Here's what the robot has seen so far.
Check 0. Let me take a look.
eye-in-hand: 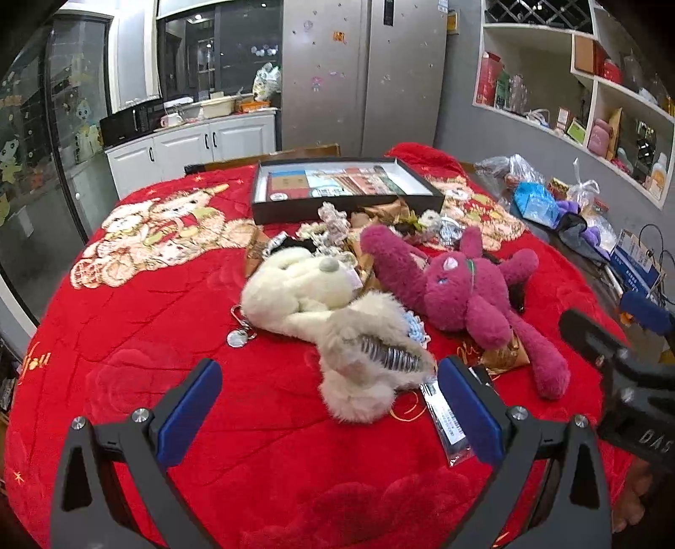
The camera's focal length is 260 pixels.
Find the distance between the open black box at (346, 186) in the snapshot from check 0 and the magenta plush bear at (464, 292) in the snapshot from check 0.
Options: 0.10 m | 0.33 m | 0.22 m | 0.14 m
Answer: 0.33 m
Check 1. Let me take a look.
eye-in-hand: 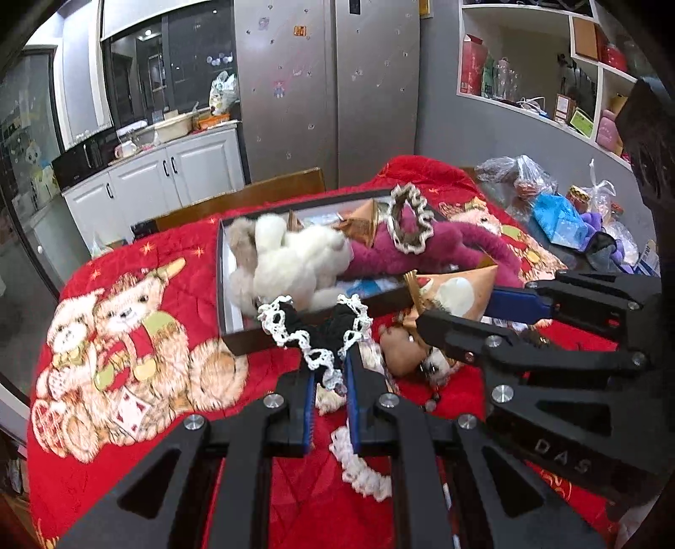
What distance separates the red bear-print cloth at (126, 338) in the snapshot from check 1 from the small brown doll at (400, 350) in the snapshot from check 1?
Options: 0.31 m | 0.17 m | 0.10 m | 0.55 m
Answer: 0.31 m
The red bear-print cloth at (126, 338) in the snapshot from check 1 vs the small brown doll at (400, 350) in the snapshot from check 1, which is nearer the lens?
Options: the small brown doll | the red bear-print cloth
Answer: the small brown doll
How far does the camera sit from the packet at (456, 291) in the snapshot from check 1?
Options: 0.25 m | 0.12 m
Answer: 0.12 m
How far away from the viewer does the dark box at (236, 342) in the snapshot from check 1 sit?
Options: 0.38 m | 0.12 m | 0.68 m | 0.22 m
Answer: 0.22 m
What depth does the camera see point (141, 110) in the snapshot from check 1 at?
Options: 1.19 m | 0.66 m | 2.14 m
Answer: 1.19 m
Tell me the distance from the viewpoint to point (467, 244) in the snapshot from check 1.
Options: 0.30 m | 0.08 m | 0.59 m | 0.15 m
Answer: 0.30 m
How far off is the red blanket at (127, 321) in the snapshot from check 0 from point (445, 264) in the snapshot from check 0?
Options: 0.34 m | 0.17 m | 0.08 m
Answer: 0.34 m
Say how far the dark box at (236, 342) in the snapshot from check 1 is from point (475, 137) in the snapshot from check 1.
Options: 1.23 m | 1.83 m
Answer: 1.23 m
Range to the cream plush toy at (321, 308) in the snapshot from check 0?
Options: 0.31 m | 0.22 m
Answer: 0.22 m
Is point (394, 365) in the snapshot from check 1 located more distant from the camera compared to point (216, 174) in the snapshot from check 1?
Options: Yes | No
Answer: No
